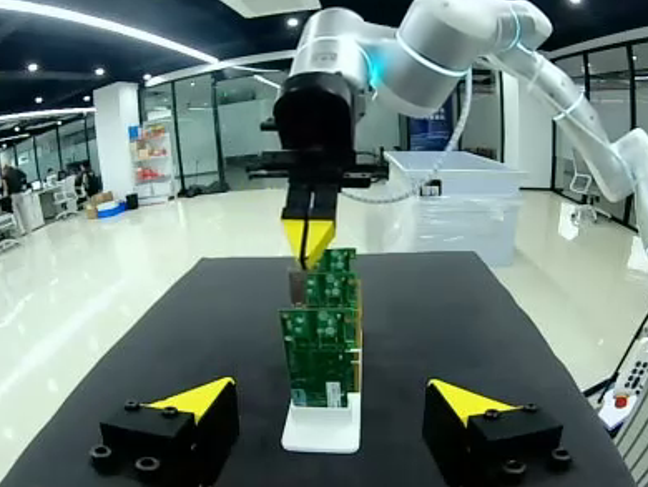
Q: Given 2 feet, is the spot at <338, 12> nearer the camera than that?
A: yes
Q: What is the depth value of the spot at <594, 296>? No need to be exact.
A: 7 feet
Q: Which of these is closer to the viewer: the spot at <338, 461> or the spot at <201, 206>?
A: the spot at <338, 461>
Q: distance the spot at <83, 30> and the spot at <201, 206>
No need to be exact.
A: 10 feet
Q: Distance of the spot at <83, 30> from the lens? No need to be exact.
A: 9 feet
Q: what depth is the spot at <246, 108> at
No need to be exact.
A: 17 feet
